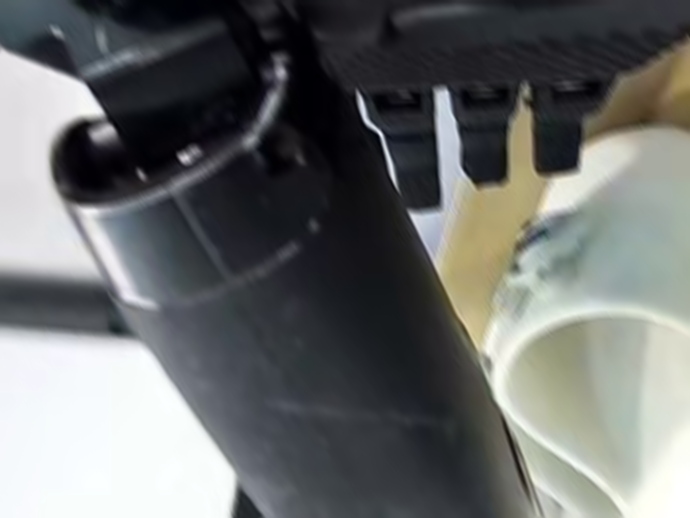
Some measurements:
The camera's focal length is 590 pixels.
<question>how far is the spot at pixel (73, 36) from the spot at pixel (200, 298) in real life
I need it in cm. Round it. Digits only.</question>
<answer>3</answer>
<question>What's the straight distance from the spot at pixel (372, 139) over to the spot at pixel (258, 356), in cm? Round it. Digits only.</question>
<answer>3</answer>
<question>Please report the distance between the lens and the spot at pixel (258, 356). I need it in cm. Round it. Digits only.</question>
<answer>6</answer>
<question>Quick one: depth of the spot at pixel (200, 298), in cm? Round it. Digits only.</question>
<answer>6</answer>
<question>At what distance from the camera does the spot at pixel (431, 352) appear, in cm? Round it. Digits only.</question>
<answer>7</answer>
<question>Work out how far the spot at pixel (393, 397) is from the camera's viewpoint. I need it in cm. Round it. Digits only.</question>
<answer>7</answer>
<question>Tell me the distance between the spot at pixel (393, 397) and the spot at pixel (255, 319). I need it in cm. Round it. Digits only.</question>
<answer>2</answer>
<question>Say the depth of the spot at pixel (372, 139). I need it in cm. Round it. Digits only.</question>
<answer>7</answer>
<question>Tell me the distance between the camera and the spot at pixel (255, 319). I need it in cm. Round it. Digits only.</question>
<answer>6</answer>
